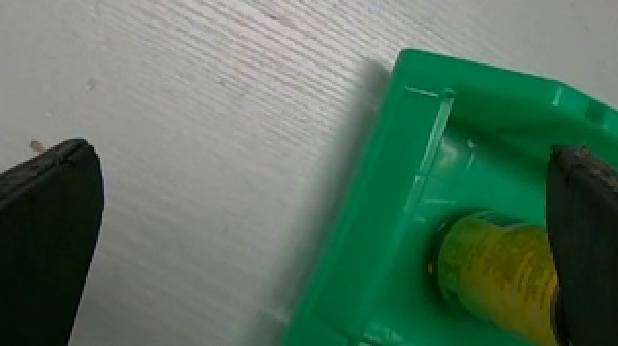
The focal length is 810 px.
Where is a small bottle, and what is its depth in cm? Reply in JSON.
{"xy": [494, 269], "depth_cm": 27.3}
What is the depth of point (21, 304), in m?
0.114
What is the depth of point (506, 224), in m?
0.293
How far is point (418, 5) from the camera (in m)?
0.336
